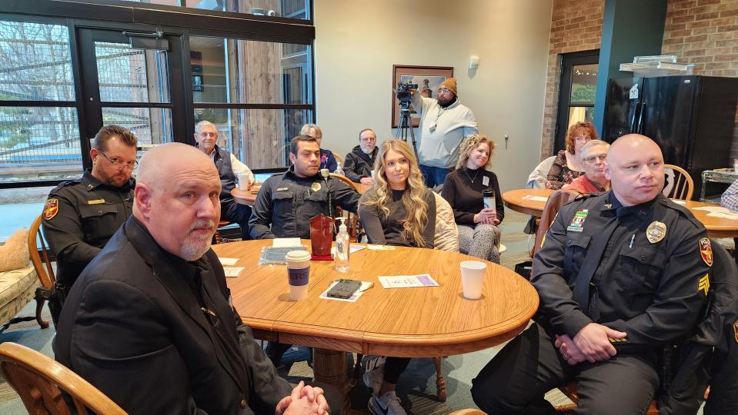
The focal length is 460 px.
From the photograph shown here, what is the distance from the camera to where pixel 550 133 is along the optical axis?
699 centimetres

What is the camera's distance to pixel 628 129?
536 cm

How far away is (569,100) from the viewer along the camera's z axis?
6773 mm

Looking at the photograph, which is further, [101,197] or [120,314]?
[101,197]

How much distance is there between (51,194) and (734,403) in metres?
2.85

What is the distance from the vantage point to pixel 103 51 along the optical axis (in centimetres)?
438

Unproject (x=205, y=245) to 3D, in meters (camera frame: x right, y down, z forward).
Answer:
(-0.38, 0.09, 1.06)

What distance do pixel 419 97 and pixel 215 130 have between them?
2.48m

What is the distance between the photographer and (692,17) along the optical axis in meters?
5.46

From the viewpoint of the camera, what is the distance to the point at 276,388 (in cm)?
128

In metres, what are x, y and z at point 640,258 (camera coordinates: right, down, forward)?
(0.92, 0.17, 1.56)

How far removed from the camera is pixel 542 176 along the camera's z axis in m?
4.06

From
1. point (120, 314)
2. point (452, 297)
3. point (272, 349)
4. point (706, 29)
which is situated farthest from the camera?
point (706, 29)

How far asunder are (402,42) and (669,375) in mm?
5063

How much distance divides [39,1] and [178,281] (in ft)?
13.8

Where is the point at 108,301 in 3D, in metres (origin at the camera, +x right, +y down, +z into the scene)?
(-0.51, 0.18, 0.90)

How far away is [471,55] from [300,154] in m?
4.23

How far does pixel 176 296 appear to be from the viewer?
3.30 feet

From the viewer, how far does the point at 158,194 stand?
1021mm

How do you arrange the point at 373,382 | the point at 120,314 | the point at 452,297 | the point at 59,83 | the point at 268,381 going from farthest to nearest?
the point at 59,83, the point at 373,382, the point at 452,297, the point at 268,381, the point at 120,314

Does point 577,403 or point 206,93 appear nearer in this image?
point 577,403

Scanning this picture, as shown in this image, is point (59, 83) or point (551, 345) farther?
point (59, 83)

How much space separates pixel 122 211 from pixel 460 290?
1.72 meters
